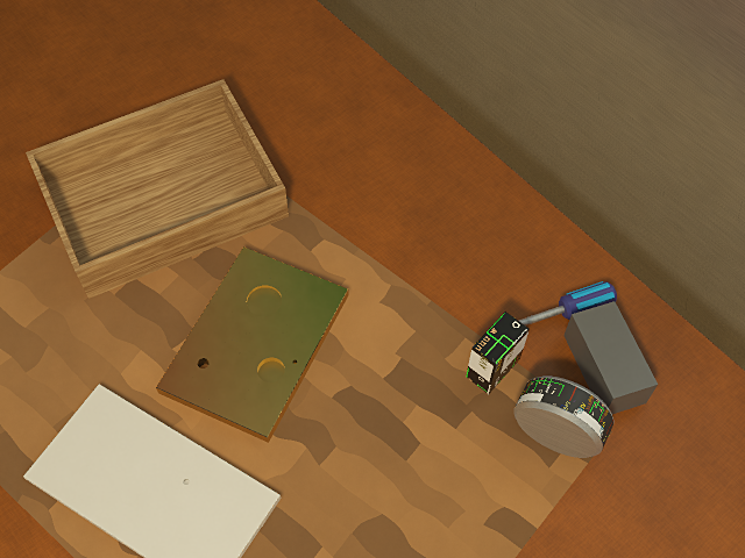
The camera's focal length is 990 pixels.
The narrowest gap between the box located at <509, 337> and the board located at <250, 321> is 0.14 metres.
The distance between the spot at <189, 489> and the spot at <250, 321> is 0.18 metres.
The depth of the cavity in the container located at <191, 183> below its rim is 0.05 metres.
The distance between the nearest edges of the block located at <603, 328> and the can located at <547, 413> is 0.02 metres.
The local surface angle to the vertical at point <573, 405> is 85 degrees.
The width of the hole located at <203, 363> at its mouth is 0.01 metres.
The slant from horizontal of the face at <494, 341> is 0 degrees.
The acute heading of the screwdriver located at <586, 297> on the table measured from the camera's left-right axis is 21 degrees.
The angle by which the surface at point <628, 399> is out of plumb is 1 degree.
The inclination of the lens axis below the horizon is 60 degrees.
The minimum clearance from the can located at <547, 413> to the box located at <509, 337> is 0.03 metres.
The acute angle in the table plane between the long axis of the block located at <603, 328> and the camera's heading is 19 degrees.
